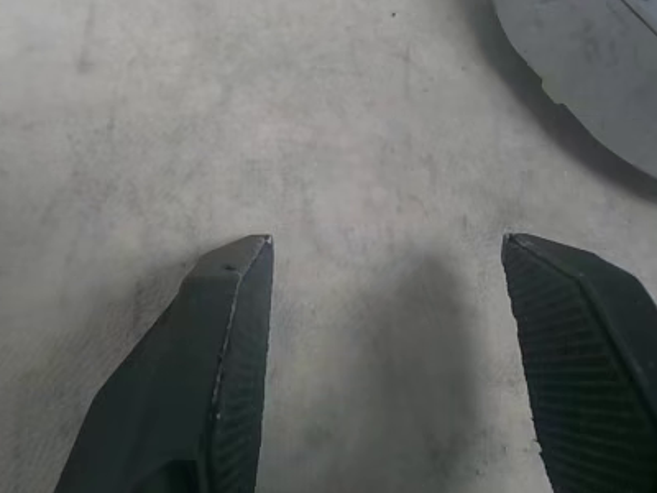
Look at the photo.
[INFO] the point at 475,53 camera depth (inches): 5.6
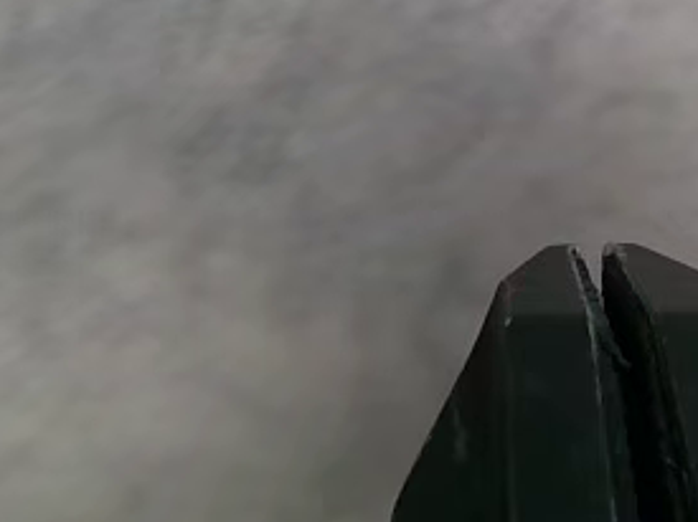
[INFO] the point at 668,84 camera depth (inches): 4.9
